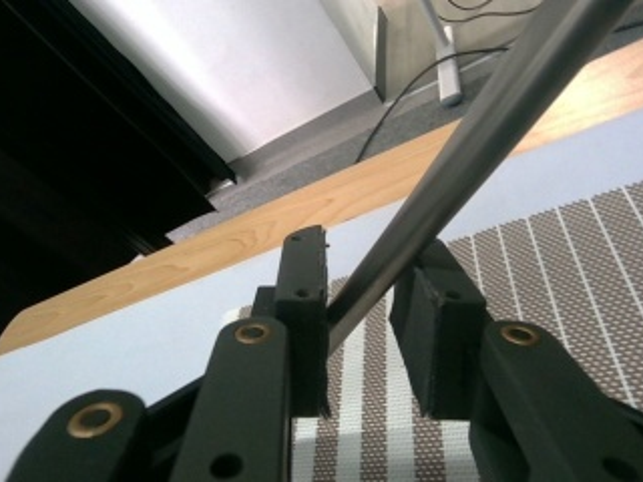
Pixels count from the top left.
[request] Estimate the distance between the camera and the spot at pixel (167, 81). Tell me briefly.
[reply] Estimated at 174.3 centimetres.
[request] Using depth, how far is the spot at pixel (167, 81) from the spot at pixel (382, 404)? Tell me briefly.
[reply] 183.1 centimetres
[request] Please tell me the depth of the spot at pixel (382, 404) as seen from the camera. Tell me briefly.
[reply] 18.0 centimetres.
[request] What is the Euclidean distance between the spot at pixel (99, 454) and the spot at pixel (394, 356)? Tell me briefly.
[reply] Looks like 15.5 centimetres.
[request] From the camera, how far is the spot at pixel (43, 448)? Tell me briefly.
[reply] About 5.2 centimetres.
